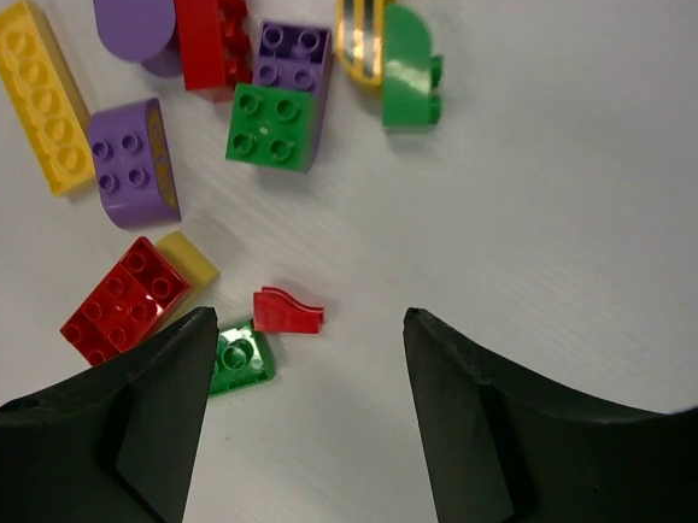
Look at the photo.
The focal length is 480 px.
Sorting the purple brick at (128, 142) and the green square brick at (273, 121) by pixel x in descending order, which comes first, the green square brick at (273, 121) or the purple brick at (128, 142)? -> The green square brick.
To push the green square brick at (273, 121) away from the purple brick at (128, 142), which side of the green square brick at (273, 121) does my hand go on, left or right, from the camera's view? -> Left.
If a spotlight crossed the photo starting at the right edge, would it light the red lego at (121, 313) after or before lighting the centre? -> After.
